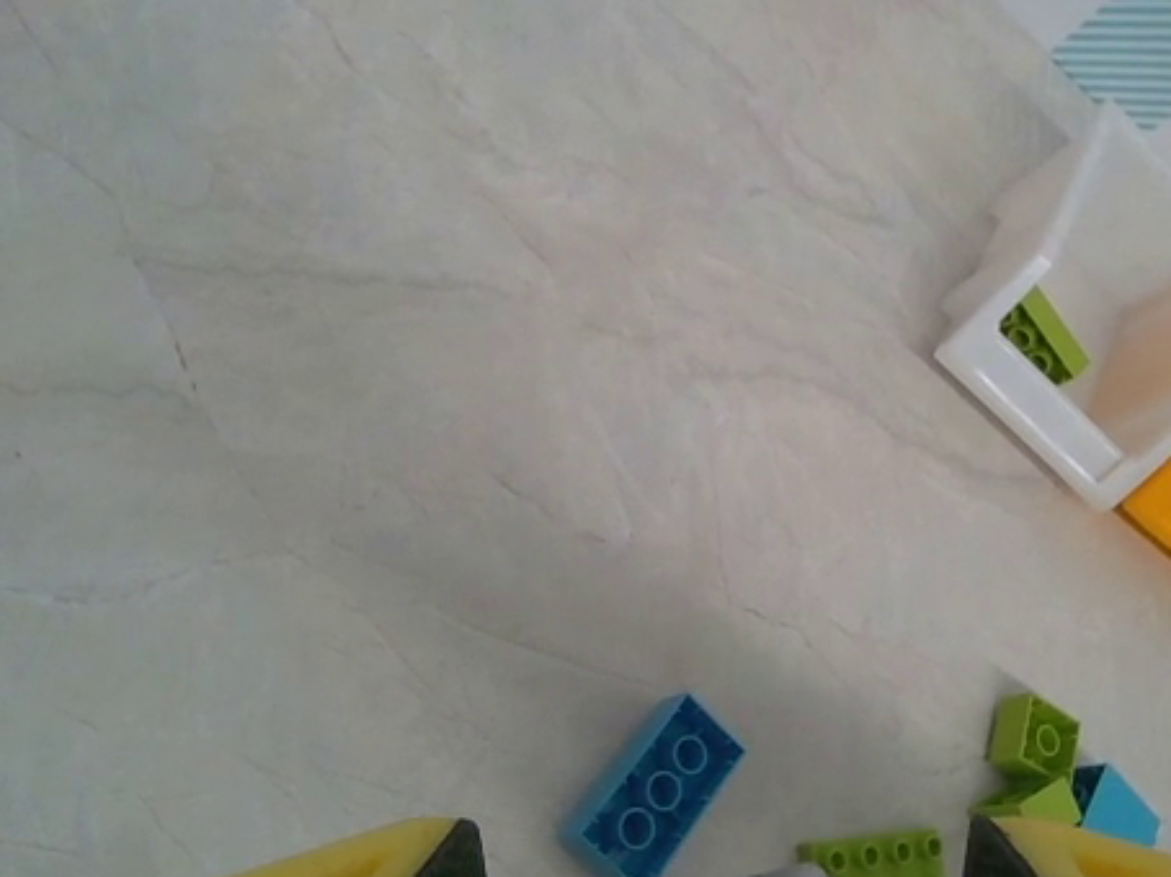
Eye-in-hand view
If one person said the blue brick at <643, 808> is left of the lime green lego at <1033, 733> and another said the lime green lego at <1033, 733> is left of the blue brick at <643, 808>, which claim would be right, the first claim or the second claim? the first claim
To line the lime green lego at <1033, 733> up horizontally with the blue brick at <643, 808> in the image, which way should it slide, right or left? left
